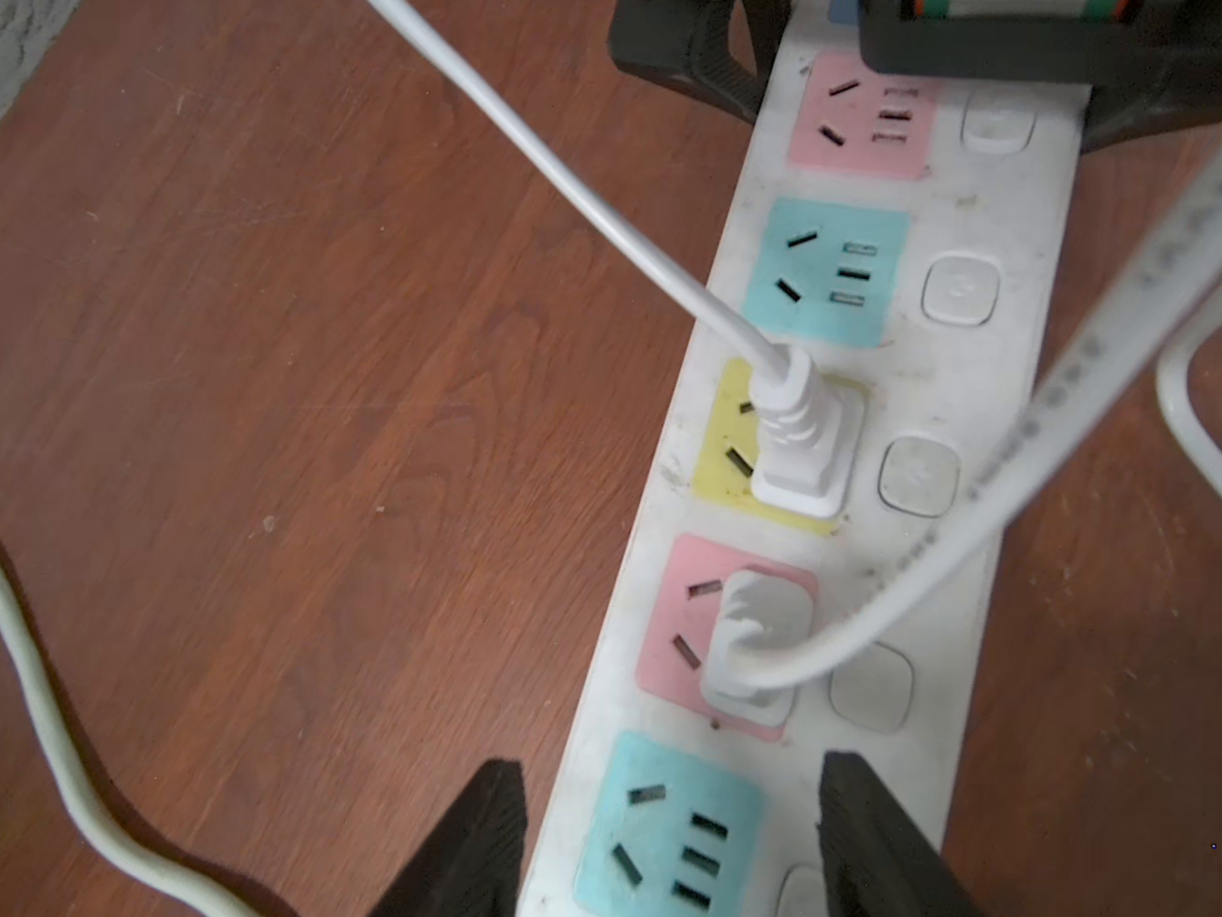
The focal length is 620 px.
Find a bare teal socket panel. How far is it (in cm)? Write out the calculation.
Pixel: (672, 858)
Opposite edges: (589, 829), (751, 877)
Size in pixels = √((751 - 589)² + (877 - 829)²) = 169 px
Real size ≈ 3.3 cm
Depth = focal length × real size / size in pixels = 620 × 3.3 / 169 = 12.1 cm
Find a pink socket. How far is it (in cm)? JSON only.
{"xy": [676, 622], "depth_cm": 13.2}
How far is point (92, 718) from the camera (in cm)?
21.0
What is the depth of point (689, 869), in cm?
11.9
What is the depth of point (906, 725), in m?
0.12
